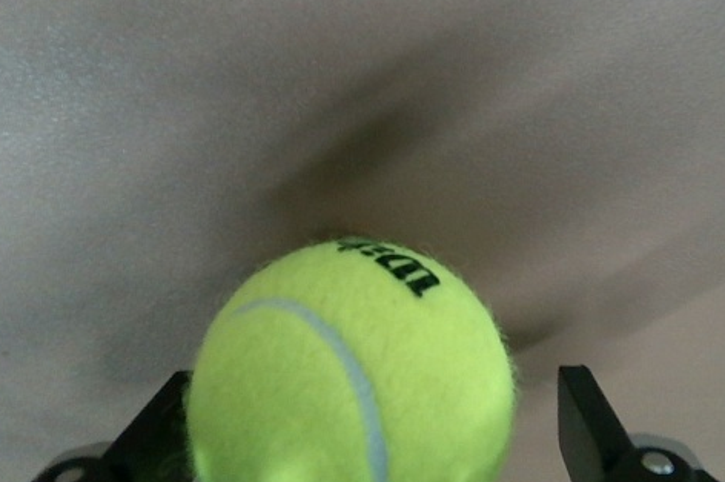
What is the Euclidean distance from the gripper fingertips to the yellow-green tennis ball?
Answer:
6.3 cm
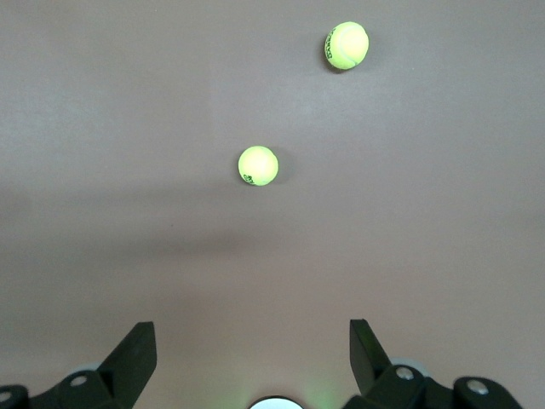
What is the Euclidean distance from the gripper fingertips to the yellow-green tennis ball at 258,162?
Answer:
40.6 cm
